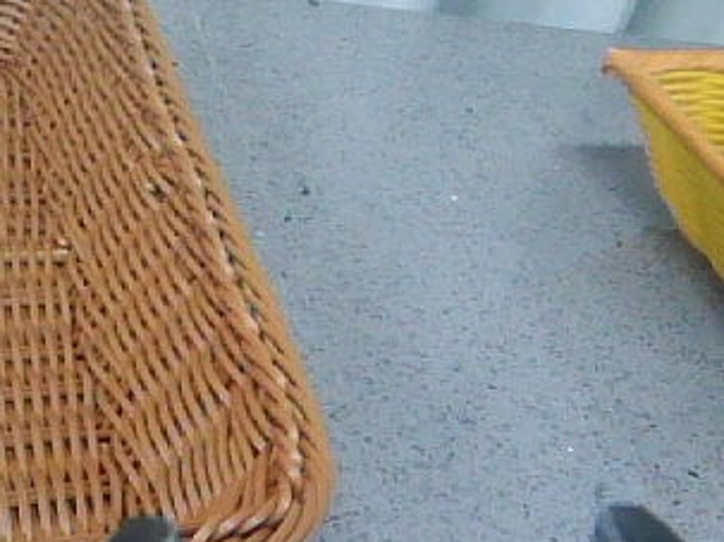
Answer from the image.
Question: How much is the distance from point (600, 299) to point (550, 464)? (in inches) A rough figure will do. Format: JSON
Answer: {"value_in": 4}

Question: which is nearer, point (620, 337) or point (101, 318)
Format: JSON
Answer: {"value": "point (101, 318)"}

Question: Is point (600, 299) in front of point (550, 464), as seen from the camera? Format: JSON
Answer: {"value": false}

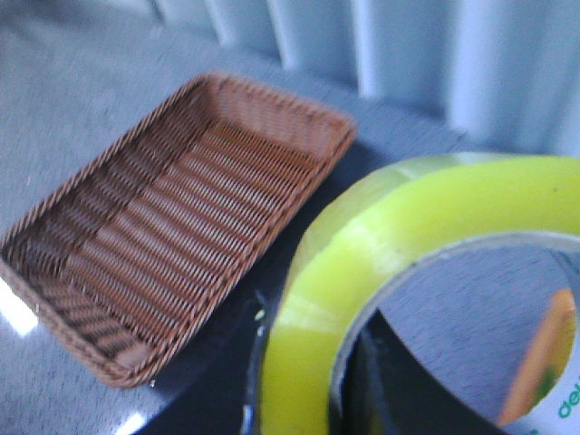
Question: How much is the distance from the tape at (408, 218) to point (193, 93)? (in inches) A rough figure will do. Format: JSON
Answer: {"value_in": 21}

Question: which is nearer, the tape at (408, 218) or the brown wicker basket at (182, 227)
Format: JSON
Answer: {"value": "tape"}

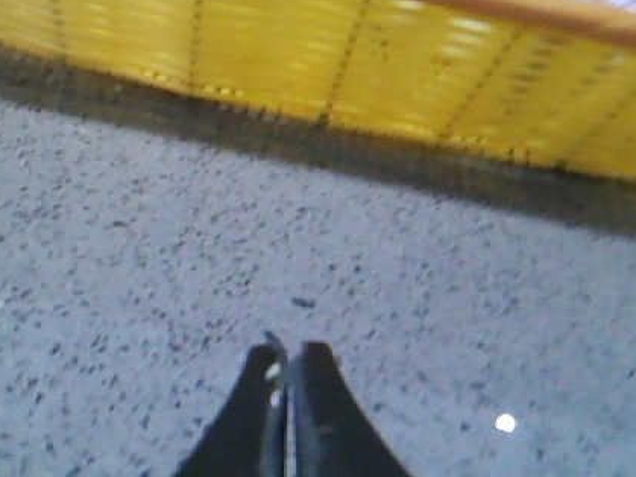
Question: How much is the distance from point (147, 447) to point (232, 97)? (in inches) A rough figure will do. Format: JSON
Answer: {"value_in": 5}

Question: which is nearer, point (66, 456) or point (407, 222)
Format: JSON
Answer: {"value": "point (66, 456)"}

